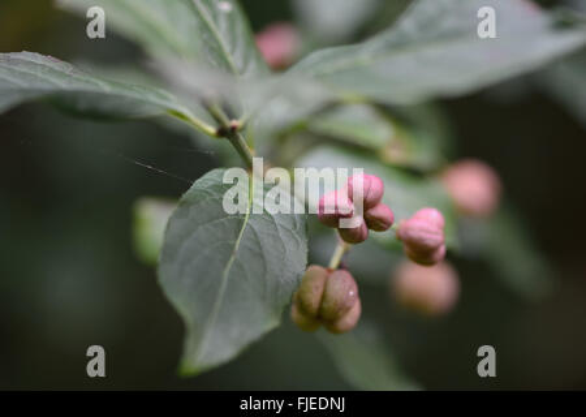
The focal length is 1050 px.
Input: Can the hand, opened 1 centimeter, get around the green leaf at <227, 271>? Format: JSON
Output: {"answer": false}
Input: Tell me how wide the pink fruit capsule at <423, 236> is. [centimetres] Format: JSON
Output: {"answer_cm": 1.0}
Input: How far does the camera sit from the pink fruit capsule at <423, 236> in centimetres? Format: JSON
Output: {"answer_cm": 19.4}
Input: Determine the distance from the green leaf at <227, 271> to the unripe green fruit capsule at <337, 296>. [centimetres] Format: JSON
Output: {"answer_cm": 2.9}
